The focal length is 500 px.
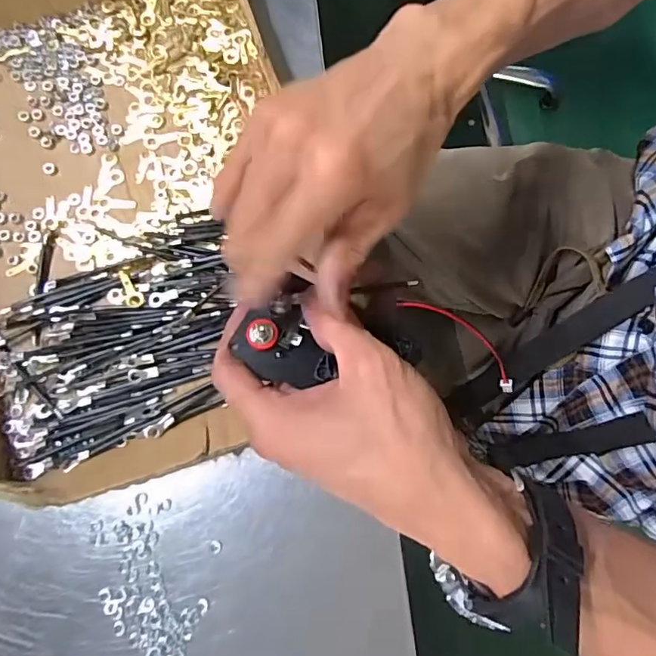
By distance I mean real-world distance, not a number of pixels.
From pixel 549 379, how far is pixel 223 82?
0.346 m

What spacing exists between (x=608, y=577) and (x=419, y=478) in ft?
0.369

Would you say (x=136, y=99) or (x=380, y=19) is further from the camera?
(x=380, y=19)

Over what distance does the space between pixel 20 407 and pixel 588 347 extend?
0.400 metres

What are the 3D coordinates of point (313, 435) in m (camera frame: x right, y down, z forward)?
(-0.005, 0.045, 0.227)

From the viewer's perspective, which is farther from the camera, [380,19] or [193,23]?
[380,19]

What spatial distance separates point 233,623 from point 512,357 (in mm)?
313

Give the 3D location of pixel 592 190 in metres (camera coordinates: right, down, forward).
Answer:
(0.225, -0.118, 0.393)

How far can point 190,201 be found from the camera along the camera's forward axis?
1.081ft

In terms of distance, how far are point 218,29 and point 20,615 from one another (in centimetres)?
37.8

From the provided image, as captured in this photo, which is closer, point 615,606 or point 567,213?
point 615,606

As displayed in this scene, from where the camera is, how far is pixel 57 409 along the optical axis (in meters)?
0.315

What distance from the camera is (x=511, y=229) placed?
397 mm

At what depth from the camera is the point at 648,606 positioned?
9.47 inches

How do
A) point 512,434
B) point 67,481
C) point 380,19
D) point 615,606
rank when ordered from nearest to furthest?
point 615,606 < point 67,481 < point 512,434 < point 380,19

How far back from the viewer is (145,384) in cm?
31.3

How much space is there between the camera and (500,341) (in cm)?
46.2

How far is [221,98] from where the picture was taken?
0.339 m

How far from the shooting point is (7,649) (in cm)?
30.8

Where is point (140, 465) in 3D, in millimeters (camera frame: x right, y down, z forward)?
(-99, 72, 295)

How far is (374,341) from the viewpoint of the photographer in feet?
0.754

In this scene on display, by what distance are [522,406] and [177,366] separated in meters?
0.290

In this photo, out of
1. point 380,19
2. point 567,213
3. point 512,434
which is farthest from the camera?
point 380,19
